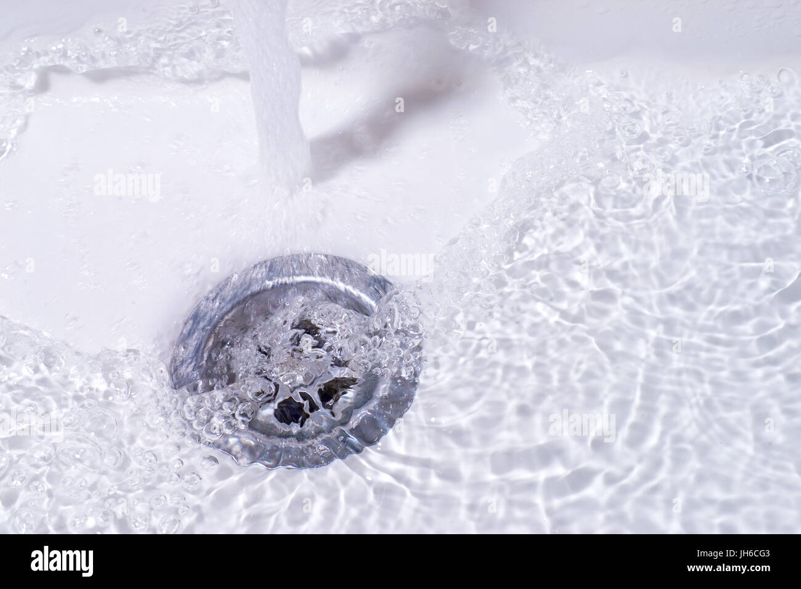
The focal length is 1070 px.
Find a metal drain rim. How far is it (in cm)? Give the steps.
Position in the image: (275, 277)
Opposite edges: (244, 272), (350, 453)
Size in the image = sqrt((350 - 244)**2 + (453 - 272)**2) = 210 px
Physical size ~ 5.8 cm
Distance from the camera = focal length * physical size / size in the image = 1070 * 5.8 / 210 = 29.6 cm
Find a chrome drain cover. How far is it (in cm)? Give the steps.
Position in the image: (299, 361)
Opposite edges: (177, 388), (422, 328)
Size in the image = sqrt((422 - 177)**2 + (388 - 328)**2) = 252 px
Physical size ~ 6.9 cm
Distance from the camera = focal length * physical size / size in the image = 1070 * 6.9 / 252 = 29.3 cm
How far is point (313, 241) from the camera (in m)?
0.317
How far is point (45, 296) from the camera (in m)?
0.303
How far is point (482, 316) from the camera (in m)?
0.287
